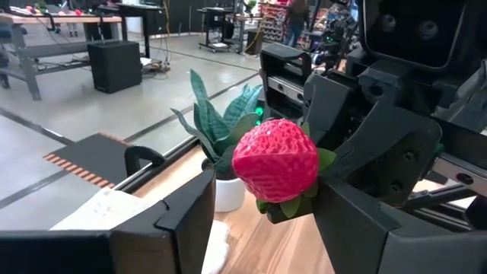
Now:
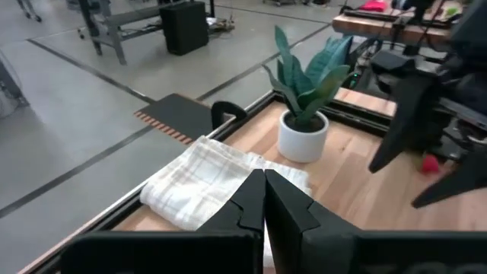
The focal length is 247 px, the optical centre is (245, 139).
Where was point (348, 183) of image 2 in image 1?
[270, 232]
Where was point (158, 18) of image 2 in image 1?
[86, 54]
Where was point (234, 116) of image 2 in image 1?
[150, 162]
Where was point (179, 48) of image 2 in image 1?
[107, 86]
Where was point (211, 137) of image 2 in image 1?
[119, 187]
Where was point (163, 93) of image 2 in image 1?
[85, 133]
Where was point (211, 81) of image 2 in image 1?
[143, 121]
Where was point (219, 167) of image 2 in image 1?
hidden
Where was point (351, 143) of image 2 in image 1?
hidden
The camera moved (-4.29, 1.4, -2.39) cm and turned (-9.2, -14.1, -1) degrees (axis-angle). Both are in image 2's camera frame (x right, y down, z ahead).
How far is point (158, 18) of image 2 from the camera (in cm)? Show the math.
Match in image 1: (86, 54)
Lens distortion: small
Without the rotation = (86, 54) rotated by (9.2, 14.1, 1) degrees = (156, 18)
Disparity in x = 156 - 158 = -2 px, too small to triangulate
Depth by eye ~ 408.9 cm
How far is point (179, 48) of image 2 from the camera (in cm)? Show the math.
Match in image 1: (107, 86)
Lens distortion: small
Without the rotation = (107, 86) rotated by (9.2, 14.1, 1) degrees = (175, 48)
Disparity in x = 175 - 179 = -4 px, too small to triangulate
Depth by eye ~ 336.7 cm
